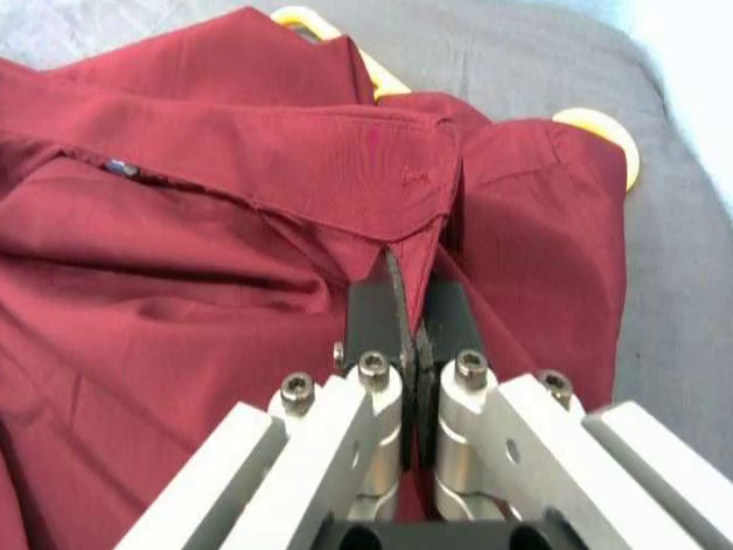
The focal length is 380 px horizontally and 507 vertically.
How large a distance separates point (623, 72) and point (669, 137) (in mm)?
69

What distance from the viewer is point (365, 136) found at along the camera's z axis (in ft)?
0.521

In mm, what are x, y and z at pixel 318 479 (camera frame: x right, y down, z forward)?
(-8, 25, 62)

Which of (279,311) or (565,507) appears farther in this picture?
(279,311)

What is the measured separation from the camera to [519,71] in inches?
12.10

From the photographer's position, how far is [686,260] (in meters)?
0.214

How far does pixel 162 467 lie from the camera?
15.0cm

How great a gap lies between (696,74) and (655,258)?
0.142 metres

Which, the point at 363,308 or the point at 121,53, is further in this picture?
the point at 121,53

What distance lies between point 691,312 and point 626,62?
7.82 inches

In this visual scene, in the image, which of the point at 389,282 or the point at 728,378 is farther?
the point at 728,378

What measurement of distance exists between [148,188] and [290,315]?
9.9 cm

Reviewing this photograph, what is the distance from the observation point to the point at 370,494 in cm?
9.2

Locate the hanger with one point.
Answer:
[598,127]

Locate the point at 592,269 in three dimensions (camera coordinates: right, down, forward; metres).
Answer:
(0.096, -0.002, 0.162)

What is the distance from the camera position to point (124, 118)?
0.208 metres

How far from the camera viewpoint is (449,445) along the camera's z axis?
89 millimetres

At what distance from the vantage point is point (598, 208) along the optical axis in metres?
0.179
